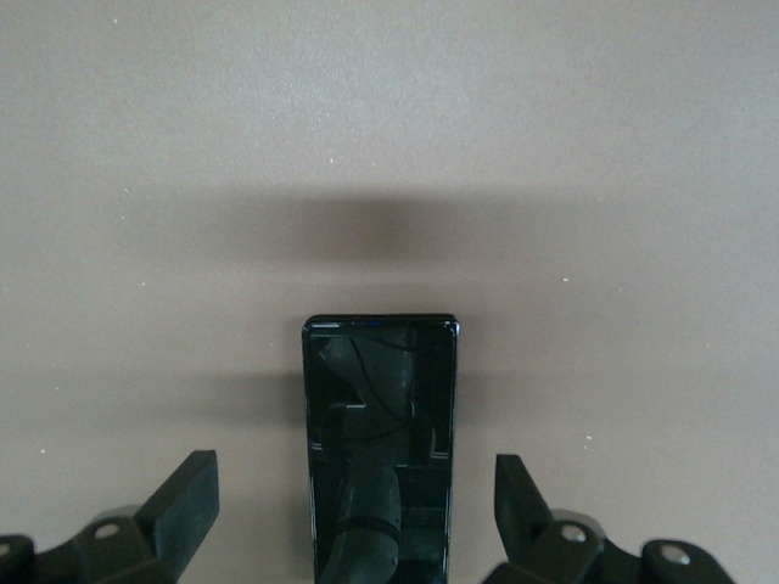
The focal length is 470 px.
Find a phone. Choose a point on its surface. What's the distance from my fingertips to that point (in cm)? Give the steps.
Where the fingertips would meet: pixel (361, 465), depth: about 16.4 cm
Phone: pixel (380, 371), depth: about 21.6 cm
Forward = object depth - fingertip depth = 21.6 - 16.4 = 5.2 cm
Right of the fingertips: about 0.5 cm
Down from the fingertips: about -2.4 cm
Distance = sqrt(forward^2 + right^2 + down^2) = sqrt(5.2^2 + 0.5^2 + (-2.4)^2) = 5.7 cm
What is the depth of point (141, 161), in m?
0.197
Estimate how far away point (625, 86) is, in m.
0.193
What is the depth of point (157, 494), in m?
0.121
